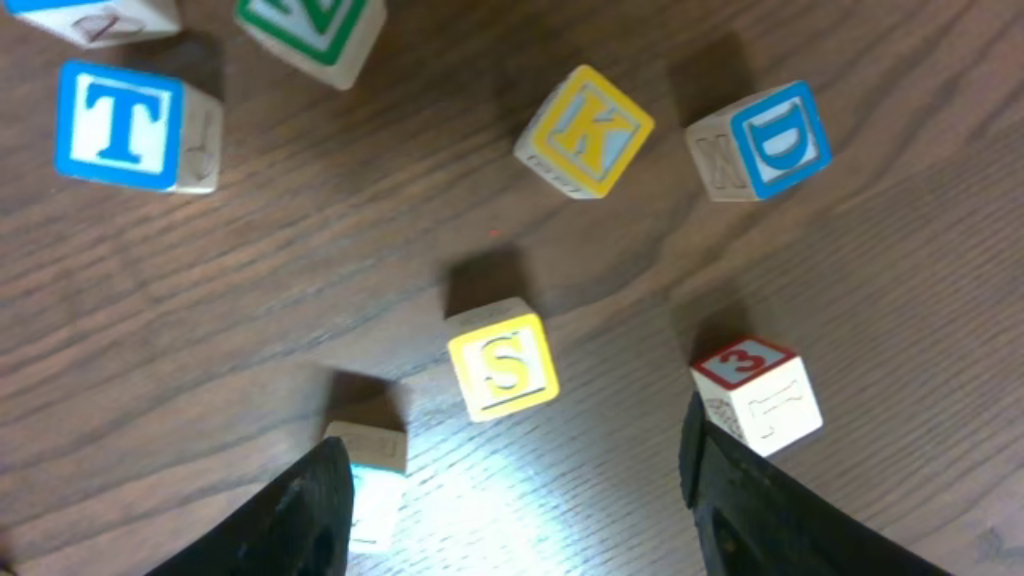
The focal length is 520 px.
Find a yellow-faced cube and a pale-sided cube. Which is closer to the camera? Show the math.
Yellow-faced cube: at (588, 130), depth ≈ 15.9 cm
Pale-sided cube: at (140, 125), depth ≈ 13.9 cm
Depths: 13.9 < 15.9
Answer: pale-sided cube
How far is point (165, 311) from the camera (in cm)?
17.5
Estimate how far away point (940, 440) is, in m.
0.237
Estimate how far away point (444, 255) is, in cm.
18.8
